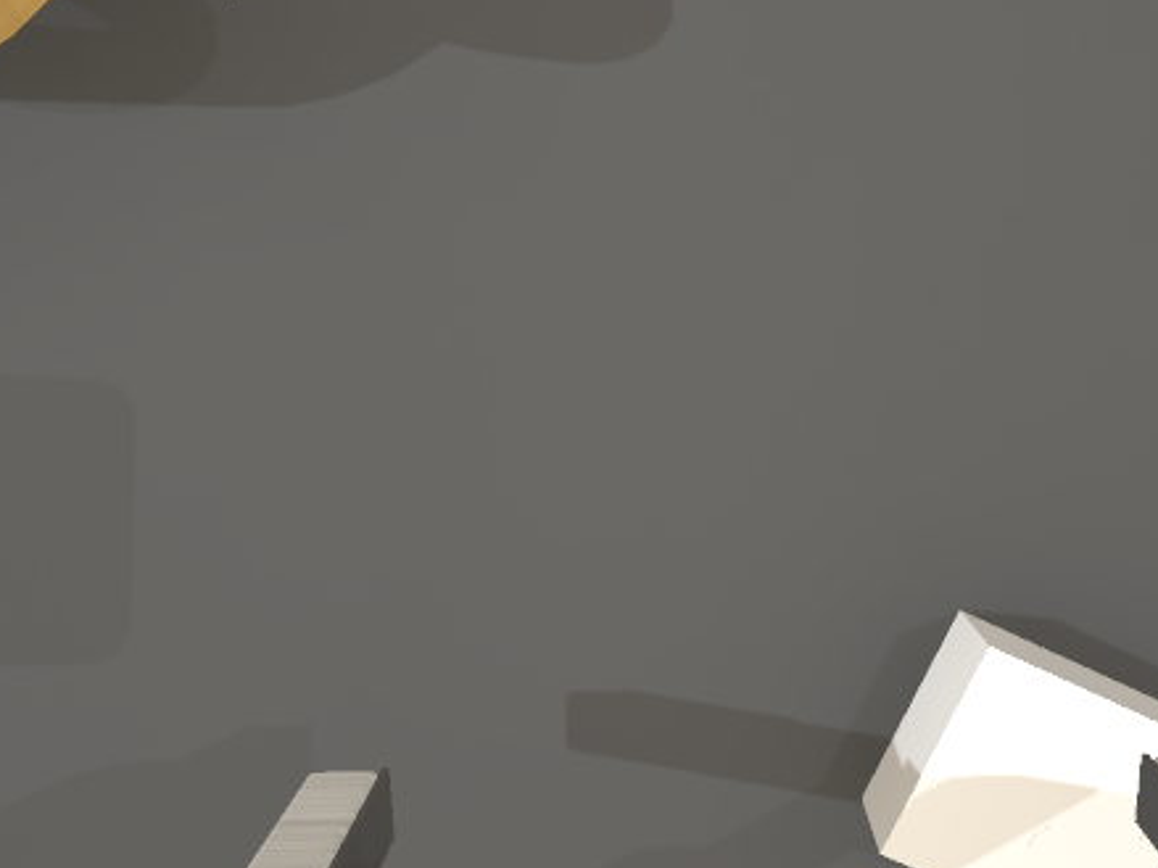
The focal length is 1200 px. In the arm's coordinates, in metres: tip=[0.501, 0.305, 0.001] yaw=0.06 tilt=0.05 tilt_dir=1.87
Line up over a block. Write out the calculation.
Block: at (1030, 784)
Where the gripper would land: (754, 696)
Gap right in the picture: about 0.036 m
Gap up in the picture: about -0.006 m
Picture right, in the arm's axes = (cos(yaw), sin(yaw)) = (cos(0.06), sin(0.06)) = (0.998, 0.060)
Picture up, in the arm's axes = (-sin(yaw), cos(yaw)) = (-0.060, 0.998)
Move = gap right * picture right + gap up * picture up = 0.036 * (0.998, 0.060) + (-0.006) * (-0.060, 0.998) = (0.036, -0.004) m
New position = tip + move = (0.501, 0.305) + (0.036, -0.004) = (0.537, 0.301) m
Distance to move = sqrt(0.036^2 + (-0.004)^2) = 0.036 m
Lined up before moving (within 0.02 m)? 0.036 >= 0.02, so no
